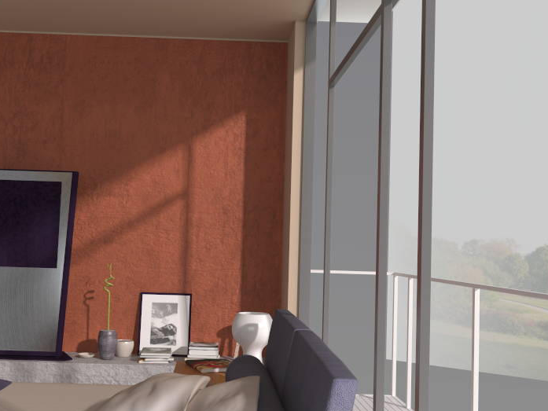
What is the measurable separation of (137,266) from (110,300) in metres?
0.38

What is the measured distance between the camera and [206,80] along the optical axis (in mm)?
6357

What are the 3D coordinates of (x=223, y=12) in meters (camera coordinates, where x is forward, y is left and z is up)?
(5.68, 0.41, 1.57)

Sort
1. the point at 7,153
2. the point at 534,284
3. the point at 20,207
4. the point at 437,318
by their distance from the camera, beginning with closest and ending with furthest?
the point at 20,207 < the point at 7,153 < the point at 534,284 < the point at 437,318

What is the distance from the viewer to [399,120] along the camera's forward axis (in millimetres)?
23841

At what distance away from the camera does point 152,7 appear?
558cm

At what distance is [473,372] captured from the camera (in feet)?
13.2

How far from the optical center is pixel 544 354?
68.1 ft

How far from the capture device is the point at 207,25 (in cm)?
602

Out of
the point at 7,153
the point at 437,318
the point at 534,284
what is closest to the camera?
the point at 7,153

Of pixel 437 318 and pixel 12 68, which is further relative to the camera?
pixel 437 318

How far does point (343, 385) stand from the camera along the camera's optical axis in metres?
1.72

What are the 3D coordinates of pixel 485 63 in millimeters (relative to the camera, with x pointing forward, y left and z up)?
(22316, -6585, 4444)

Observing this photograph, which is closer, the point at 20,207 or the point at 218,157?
the point at 20,207

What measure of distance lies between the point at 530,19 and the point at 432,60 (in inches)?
824

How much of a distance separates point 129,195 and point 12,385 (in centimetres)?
318

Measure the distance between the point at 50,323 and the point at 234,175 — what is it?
80.9 inches

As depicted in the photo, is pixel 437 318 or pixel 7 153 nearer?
pixel 7 153

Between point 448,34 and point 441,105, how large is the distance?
7.55ft

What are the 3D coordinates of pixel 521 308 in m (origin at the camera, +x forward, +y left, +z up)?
(21.19, -7.33, -3.06)

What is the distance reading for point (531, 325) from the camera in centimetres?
2100

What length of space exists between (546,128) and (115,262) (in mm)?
17909

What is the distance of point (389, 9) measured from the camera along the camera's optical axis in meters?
3.13
